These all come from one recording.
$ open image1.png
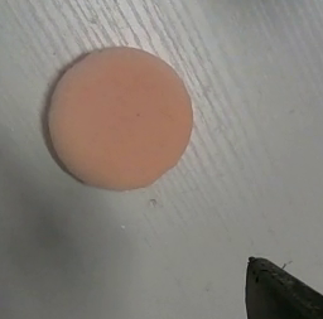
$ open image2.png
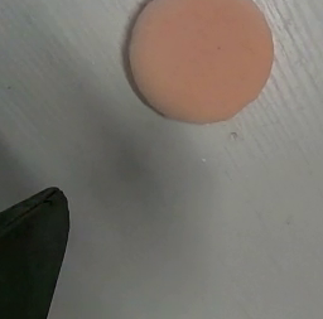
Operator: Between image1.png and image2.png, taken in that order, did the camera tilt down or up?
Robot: Down
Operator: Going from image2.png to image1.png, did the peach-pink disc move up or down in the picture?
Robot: Down
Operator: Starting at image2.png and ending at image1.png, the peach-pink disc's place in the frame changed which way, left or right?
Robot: Left
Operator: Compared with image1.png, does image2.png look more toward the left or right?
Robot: Left
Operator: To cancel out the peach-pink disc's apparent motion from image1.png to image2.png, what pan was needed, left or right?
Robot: Right
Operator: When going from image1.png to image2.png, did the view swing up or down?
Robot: Down
